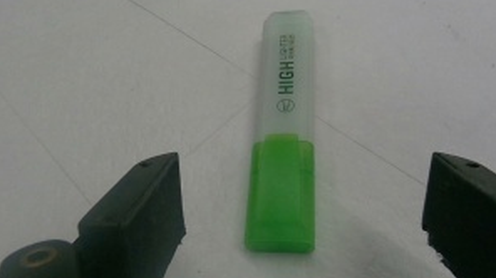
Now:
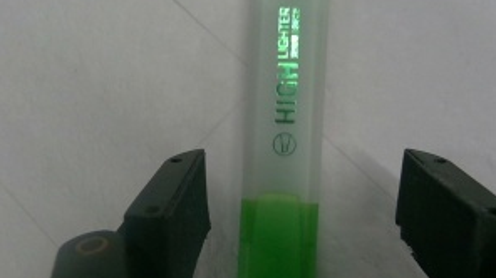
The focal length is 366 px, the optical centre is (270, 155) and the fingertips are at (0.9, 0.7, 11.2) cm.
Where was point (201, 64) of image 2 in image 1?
[225, 80]
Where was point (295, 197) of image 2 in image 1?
[294, 136]
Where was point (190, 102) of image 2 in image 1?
[215, 102]
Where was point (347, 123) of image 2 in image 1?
[334, 108]
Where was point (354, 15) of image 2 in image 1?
[333, 51]
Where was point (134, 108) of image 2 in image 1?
[173, 107]
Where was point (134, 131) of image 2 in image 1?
[171, 121]
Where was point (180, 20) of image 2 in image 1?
[211, 58]
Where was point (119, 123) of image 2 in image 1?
[160, 117]
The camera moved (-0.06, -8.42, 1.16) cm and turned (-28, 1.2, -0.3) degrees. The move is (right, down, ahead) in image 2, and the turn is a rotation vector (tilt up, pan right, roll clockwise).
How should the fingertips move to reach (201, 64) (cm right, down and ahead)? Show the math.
In image 1: (225, 80)
Lens distortion: small
Corrected for the turn = (225, 80) rotated by (28, -1.2, 0.3) degrees = (205, -149)
Disparity in y = -149 - 64 = -213 px
Pixels from centre = -149 - 155 = -304 px
Depth = (focal length * move down - pixels from centre * move ahead) / disparity = (366 * (-8.42) - (-304) * 1.16) / (-213) = (-3081.72 - (-352.64)) / (-213) = -2729.08 / (-213) = 12.8 cm
Right of the camera = (x - centre x) * depth / focal length = (201 - 270) * 12.8 / 366 = -2.4 cm
Down from the camera = (y - centre y) * depth / focal length = (64 - 155) * 12.8 / 366 = -3.2 cm
Offset = (right, down, depth) - fingertips = (-2.4, -3.2, 12.8) - (0.9, 0.7, 11.2) = (-3.3, -3.9, 1.6) cm
Would the fingertips close on that exact spot? no
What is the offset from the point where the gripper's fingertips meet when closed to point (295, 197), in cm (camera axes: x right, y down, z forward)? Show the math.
In image 1: (294, 136)
Lens distortion: small
Corrected for the turn = (294, 136) rotated by (28, -1.2, 0.3) degrees = (290, -64)
Disparity in y = -64 - 197 = -261 px
Pixels from centre = -64 - 155 = -219 px
Depth = (focal length * move down - pixels from centre * move ahead) / disparity = (366 * (-8.42) - (-219) * 1.16) / (-261) = (-3081.72 - (-254.04)) / (-261) = -2827.68 / (-261) = 10.8 cm
Right of the camera = (x - centre x) * depth / focal length = (295 - 270) * 10.8 / 366 = 0.7 cm
Down from the camera = (y - centre y) * depth / focal length = (197 - 155) * 10.8 / 366 = 1.2 cm
Offset = (right, down, depth) - fingertips = (0.7, 1.2, 10.8) - (0.9, 0.7, 11.2) = (-0.2, 0.5, -0.4) cm
Would the fingertips close on that exact spot? yes
